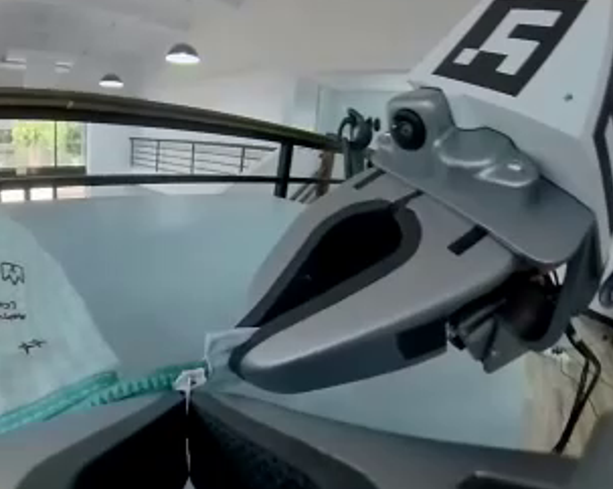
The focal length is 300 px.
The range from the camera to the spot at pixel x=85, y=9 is 3375 mm.
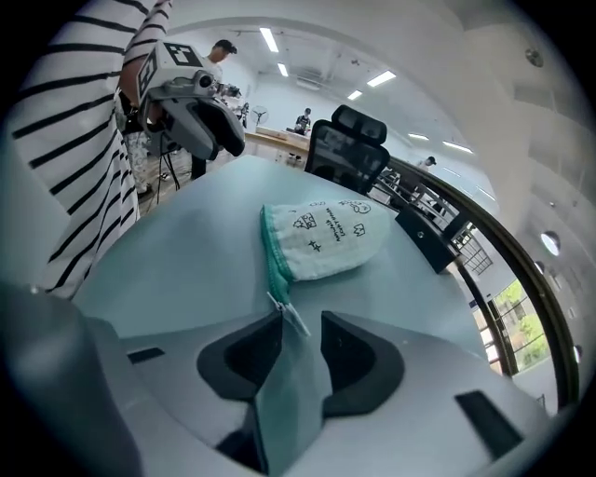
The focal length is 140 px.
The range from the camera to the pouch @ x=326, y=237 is 181 mm.
